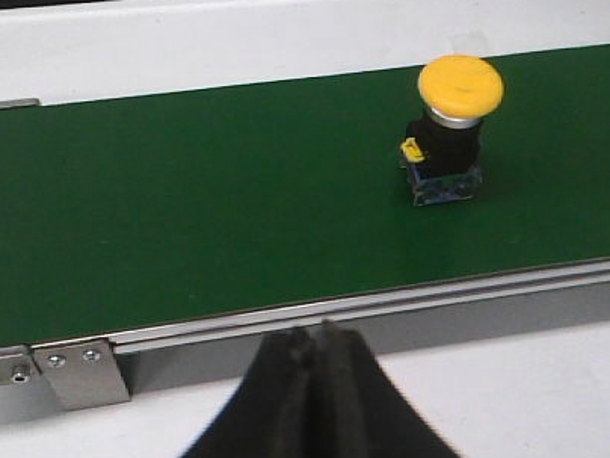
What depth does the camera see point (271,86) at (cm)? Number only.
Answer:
43.4
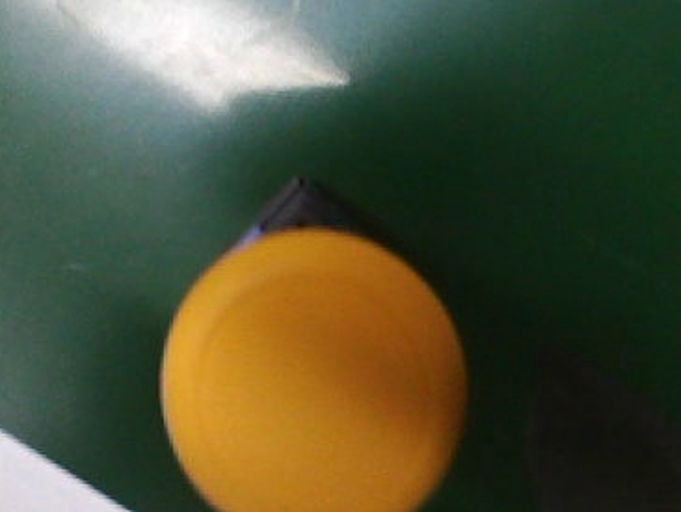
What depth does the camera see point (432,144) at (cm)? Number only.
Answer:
18.5
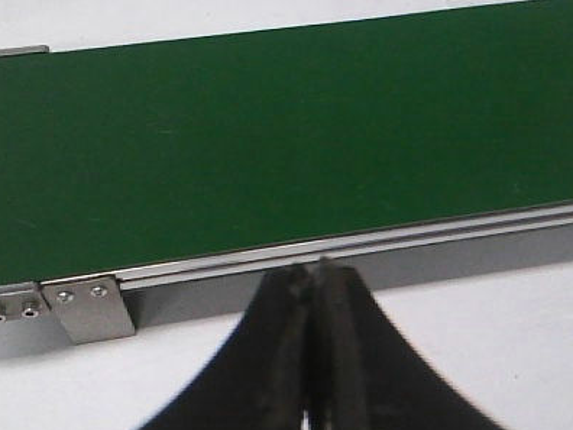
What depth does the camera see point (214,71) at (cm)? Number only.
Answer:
41.4
